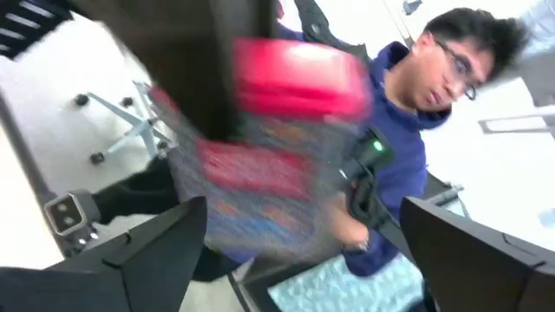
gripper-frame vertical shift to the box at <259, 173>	up 0.016m
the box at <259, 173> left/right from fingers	left 0.017m
